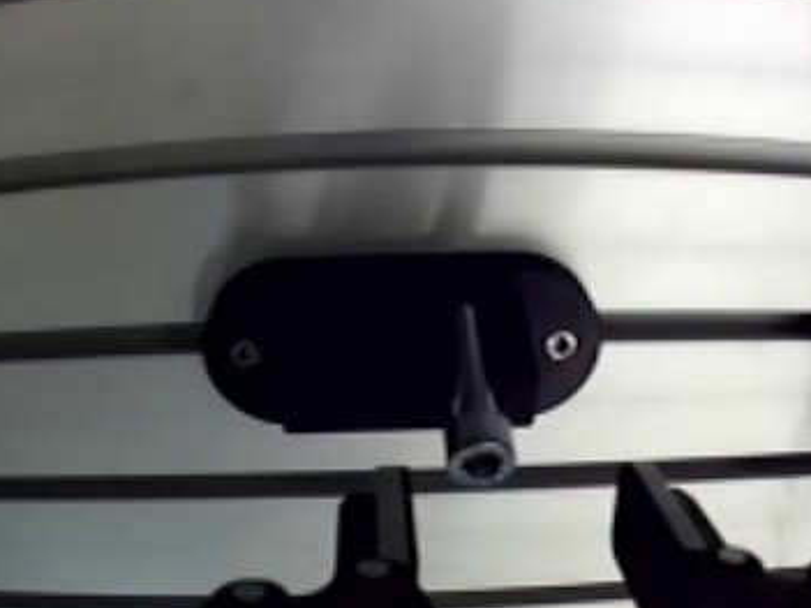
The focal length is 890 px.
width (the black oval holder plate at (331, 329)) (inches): 1.7
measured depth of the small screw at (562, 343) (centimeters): 22.8
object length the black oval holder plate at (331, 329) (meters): 0.103
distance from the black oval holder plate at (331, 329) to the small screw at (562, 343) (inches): 2.4
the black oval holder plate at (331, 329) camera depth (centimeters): 22.0
